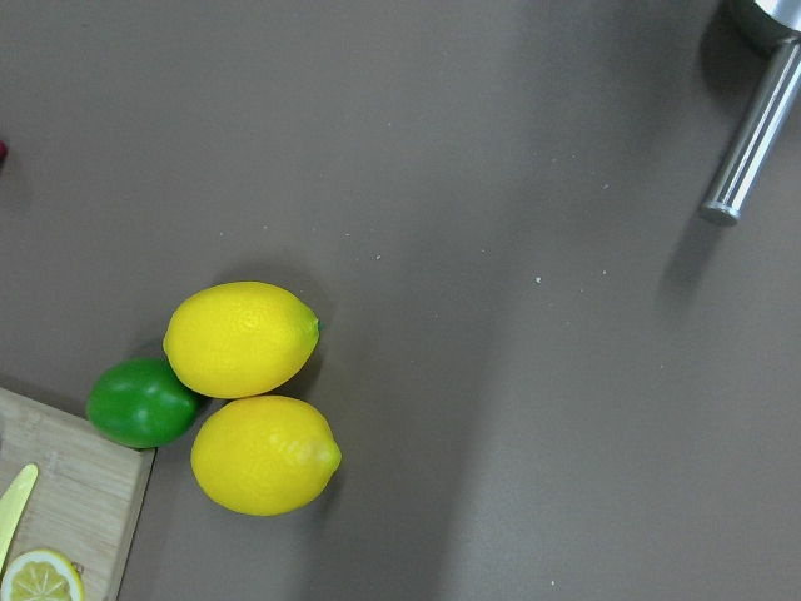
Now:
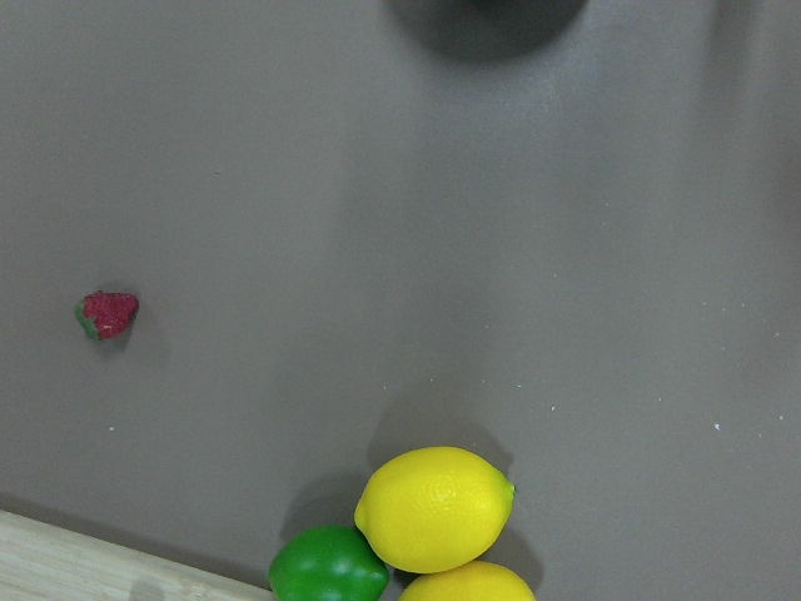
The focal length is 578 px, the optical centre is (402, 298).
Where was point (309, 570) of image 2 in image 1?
[123, 390]
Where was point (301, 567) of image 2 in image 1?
[110, 388]
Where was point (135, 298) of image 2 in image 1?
[4, 145]
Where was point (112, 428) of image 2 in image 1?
out of view
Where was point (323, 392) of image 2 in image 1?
[165, 238]
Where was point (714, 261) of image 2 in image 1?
[547, 110]
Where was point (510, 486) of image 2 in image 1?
[313, 320]
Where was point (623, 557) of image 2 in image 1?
[439, 409]
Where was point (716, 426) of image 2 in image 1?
[538, 279]
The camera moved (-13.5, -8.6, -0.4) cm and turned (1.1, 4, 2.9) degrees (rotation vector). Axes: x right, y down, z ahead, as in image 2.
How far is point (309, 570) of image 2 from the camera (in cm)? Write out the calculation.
Match in image 1: (123, 390)
Lens distortion: small
Corrected for the turn = (123, 390) rotated by (-1.1, -4, -2.9) degrees = (76, 421)
Disparity in x = 76 - 309 = -233 px
Pixels from centre = 76 - 402 = -326 px
Depth = (focal length * move right - pixels from centre * move ahead) / disparity = (578 * (-13.5) - (-326) * (-0.4)) / (-233) = (-7803 - 130.4) / (-233) = -7933.4 / (-233) = 34.0 cm
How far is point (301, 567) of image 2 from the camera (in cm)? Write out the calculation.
Match in image 1: (110, 388)
Lens distortion: small
Corrected for the turn = (110, 388) rotated by (-1.1, -4, -2.9) degrees = (62, 419)
Disparity in x = 62 - 301 = -239 px
Pixels from centre = 62 - 402 = -340 px
Depth = (focal length * move right - pixels from centre * move ahead) / disparity = (578 * (-13.5) - (-340) * (-0.4)) / (-239) = (-7803 - 136) / (-239) = -7939 / (-239) = 33.2 cm
